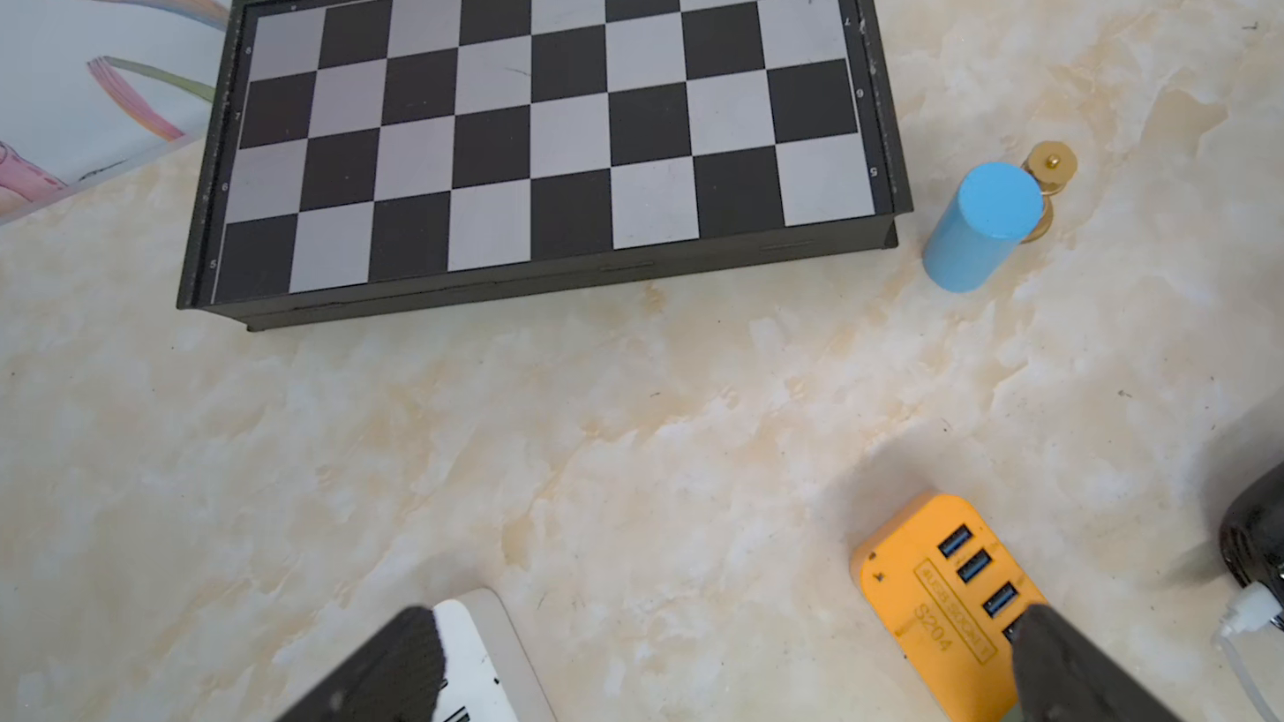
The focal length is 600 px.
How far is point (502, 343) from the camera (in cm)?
27.9
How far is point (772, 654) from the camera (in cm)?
23.2
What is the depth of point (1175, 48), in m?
0.29
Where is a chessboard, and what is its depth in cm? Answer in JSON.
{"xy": [605, 108], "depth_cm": 26.5}
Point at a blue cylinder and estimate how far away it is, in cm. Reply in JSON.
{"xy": [994, 214], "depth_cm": 21.2}
